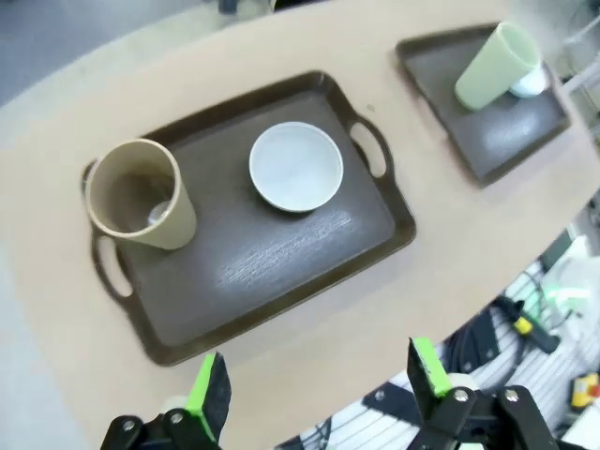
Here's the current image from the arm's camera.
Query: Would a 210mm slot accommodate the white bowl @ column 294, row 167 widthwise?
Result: Yes
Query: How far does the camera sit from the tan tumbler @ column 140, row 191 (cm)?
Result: 36.8cm
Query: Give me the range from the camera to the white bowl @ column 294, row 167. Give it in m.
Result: 0.443m
